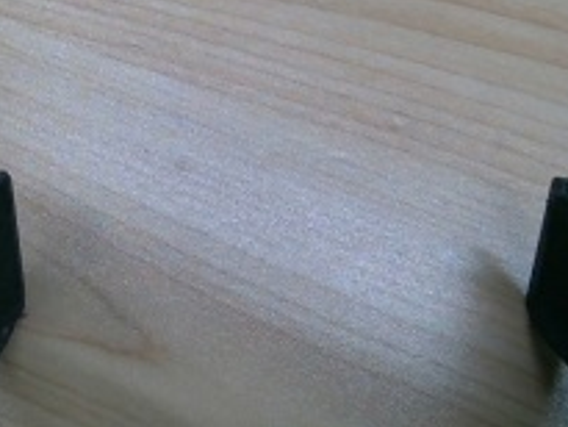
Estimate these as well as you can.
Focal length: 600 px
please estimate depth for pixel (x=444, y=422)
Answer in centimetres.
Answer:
9.6 centimetres.
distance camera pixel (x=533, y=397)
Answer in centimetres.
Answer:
9.9 centimetres.
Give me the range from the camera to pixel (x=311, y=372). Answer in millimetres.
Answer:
97 millimetres.
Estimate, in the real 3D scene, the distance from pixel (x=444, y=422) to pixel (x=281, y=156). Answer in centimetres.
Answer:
5.2 centimetres.
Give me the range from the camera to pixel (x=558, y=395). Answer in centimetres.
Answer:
9.9 centimetres.
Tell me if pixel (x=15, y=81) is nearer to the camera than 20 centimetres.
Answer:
Yes.
